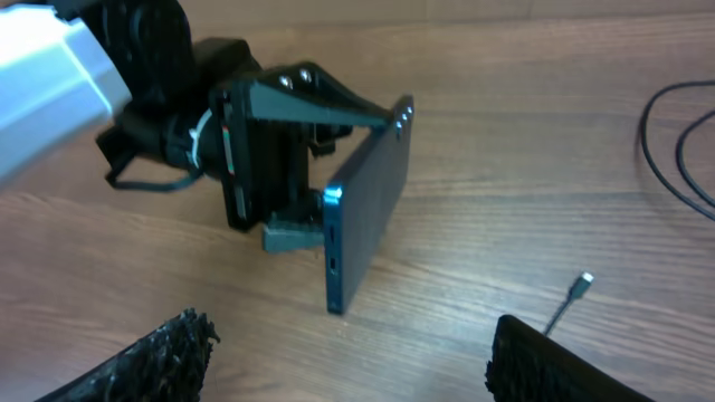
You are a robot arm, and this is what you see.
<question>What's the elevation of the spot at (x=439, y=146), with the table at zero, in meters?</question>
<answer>Its height is 0.000 meters.</answer>
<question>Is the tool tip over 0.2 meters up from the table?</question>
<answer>Yes</answer>
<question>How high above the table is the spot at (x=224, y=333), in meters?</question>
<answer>Its height is 0.000 meters.</answer>
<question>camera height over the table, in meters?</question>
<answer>The camera is at 0.423 meters.</answer>
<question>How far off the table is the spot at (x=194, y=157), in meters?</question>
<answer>Its height is 0.245 meters.</answer>
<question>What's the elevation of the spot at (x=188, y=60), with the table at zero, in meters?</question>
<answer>Its height is 0.273 meters.</answer>
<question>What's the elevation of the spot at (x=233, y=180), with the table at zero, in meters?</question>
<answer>It's 0.241 meters up.</answer>
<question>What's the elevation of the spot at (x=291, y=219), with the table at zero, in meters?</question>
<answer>Its height is 0.202 meters.</answer>
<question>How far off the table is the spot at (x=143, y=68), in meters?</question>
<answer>It's 0.293 meters up.</answer>
